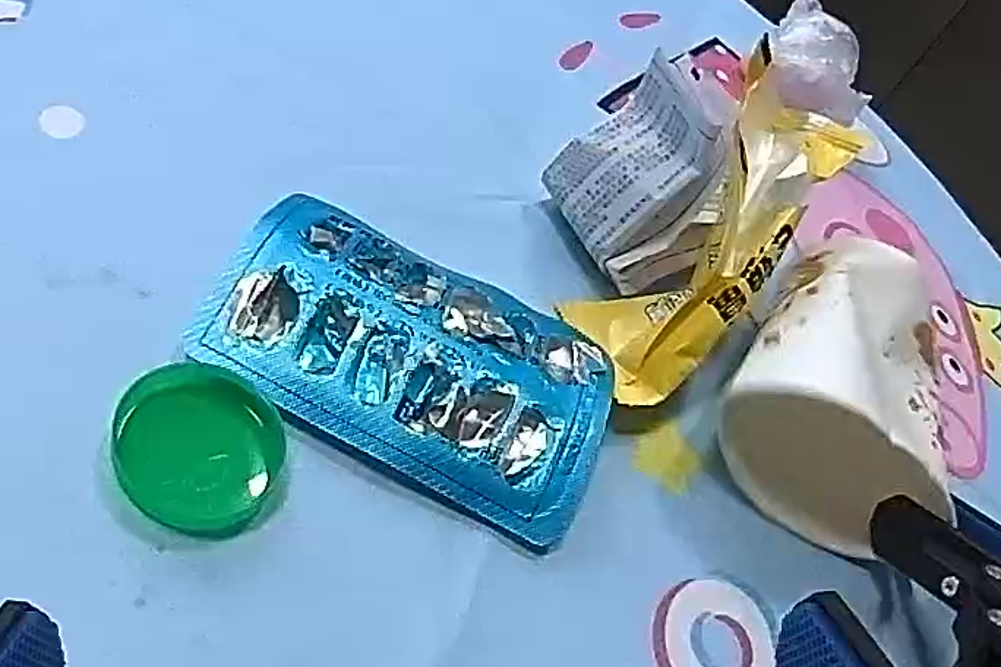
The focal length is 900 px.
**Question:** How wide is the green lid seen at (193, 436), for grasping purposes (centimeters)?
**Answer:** ~3.7 cm.

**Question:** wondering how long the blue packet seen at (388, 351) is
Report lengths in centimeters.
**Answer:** ~9.7 cm.

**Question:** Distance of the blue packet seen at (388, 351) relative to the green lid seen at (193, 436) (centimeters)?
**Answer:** ~4.9 cm.

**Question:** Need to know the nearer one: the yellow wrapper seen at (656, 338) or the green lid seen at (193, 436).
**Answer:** The green lid.

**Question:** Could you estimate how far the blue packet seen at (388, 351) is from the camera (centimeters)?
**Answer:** ~20.7 cm.

